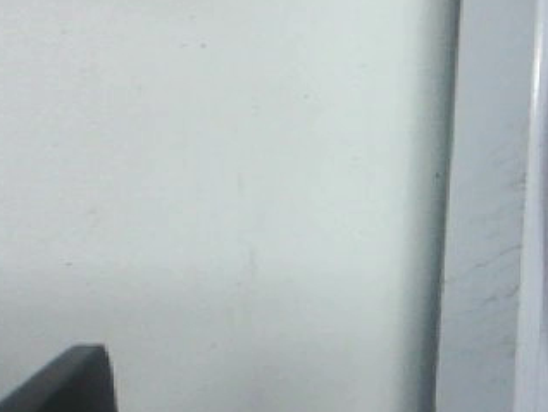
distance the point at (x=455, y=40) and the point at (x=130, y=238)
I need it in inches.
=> It's about 4.5 in.
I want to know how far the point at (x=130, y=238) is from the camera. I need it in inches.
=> Roughly 7.9 in from the viewpoint.
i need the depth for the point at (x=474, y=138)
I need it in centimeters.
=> Roughly 22.0 cm.
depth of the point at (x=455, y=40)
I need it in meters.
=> It's about 0.250 m away.
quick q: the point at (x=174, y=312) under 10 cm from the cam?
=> no
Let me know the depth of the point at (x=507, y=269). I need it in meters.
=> The point at (x=507, y=269) sits about 0.206 m away.
